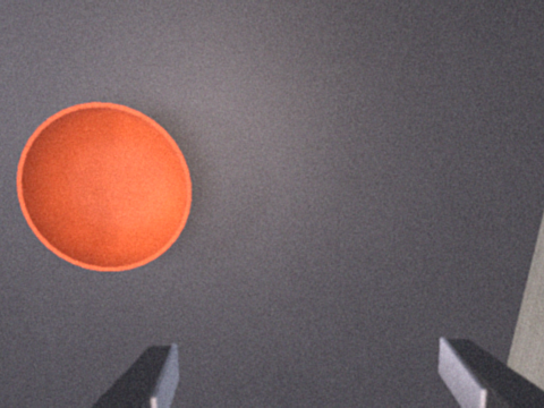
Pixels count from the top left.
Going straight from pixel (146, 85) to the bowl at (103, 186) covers 8.9 cm.
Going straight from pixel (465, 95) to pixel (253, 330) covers 27.0 cm.
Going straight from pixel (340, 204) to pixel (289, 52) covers 13.1 cm.
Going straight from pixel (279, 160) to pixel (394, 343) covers 20.0 cm.
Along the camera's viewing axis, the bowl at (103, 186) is 37.6 cm out.
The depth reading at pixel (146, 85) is 36.5 cm.
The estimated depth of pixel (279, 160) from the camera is 38.3 cm.
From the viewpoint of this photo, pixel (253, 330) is 41.4 cm away.
